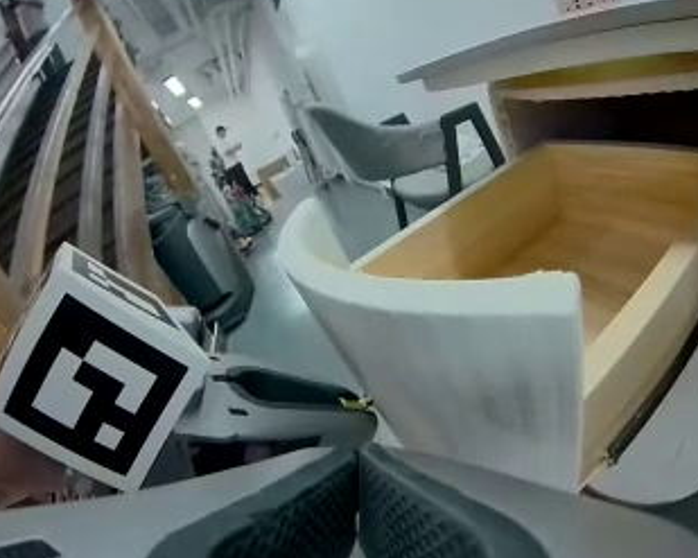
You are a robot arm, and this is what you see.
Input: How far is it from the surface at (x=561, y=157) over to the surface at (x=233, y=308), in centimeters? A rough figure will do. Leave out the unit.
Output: 177
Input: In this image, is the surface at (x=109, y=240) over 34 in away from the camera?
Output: yes
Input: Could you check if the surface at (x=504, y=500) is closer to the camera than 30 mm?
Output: no
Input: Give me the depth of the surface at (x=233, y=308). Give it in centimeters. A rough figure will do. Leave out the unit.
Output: 184
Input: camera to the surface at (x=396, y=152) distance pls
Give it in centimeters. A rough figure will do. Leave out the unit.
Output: 84
